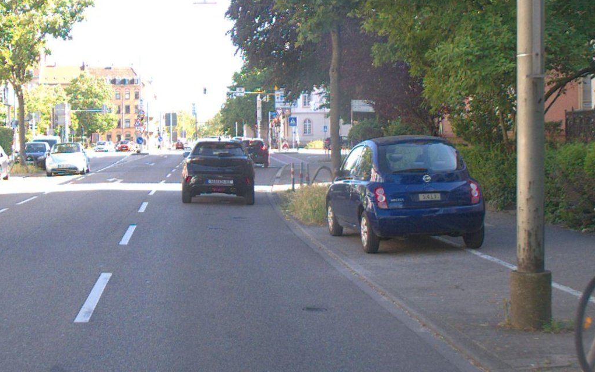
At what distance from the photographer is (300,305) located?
29.7 ft

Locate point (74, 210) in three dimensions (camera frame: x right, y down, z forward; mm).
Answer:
(-4711, 493, 19603)

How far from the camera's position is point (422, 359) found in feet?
23.0

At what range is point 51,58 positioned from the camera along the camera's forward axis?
43.7m

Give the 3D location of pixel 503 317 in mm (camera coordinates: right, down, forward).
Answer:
(1778, 1081, 8466)

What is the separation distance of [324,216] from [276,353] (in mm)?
10828

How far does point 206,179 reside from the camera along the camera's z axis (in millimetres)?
21690

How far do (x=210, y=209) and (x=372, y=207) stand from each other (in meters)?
8.49

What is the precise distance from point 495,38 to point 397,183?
4.85 m

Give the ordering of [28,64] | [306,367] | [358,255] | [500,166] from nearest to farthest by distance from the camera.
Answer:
[306,367], [358,255], [500,166], [28,64]

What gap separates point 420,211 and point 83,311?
5683 millimetres

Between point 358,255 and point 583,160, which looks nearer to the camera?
point 358,255

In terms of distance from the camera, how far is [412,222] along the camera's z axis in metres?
12.7

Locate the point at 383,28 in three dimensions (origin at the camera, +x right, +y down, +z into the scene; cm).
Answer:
(201, -354, 2235)

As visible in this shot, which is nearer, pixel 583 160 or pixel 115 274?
pixel 115 274

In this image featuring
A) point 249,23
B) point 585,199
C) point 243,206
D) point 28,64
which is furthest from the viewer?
point 249,23

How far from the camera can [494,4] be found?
20112 mm

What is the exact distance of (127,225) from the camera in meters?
16.8

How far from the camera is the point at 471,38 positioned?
16672 millimetres

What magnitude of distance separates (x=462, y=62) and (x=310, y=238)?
4.02 metres

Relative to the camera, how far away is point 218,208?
21340 mm

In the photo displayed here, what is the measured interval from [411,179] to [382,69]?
13866mm
